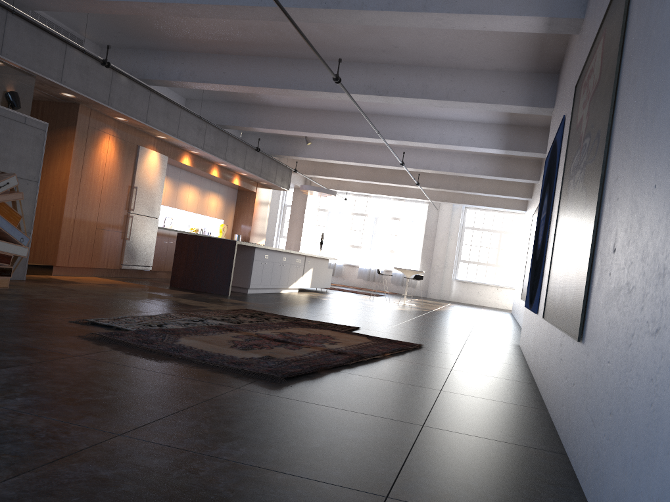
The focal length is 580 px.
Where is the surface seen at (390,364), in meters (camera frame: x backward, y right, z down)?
(-5.07, 0.49, 1.00)

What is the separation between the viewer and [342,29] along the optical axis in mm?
7976

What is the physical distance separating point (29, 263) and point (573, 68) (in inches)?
315

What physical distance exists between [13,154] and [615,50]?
23.5 ft

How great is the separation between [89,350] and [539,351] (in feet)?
12.3

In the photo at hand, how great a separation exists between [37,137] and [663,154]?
796 cm

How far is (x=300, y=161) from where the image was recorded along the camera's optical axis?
60.9 feet

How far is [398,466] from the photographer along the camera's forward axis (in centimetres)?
241

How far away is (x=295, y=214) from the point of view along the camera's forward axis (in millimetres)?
21426

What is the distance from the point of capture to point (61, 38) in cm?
798

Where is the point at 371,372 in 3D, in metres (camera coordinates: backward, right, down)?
(-4.53, 0.28, 0.95)

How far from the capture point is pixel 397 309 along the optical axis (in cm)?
1295

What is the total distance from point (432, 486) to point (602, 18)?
3523mm

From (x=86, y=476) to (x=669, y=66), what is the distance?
7.90 ft

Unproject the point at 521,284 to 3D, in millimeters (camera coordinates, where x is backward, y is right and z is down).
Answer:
(-15221, 4949, 897)

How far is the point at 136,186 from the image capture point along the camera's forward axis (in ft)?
35.6

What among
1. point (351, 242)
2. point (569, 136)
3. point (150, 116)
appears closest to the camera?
point (569, 136)

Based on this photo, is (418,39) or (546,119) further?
(546,119)

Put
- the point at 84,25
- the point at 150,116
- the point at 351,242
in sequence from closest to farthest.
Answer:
the point at 84,25, the point at 150,116, the point at 351,242

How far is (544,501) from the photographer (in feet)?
7.29

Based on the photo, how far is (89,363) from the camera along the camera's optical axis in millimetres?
3561

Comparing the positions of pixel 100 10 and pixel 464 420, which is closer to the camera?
pixel 464 420

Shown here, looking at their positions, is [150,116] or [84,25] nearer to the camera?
[84,25]
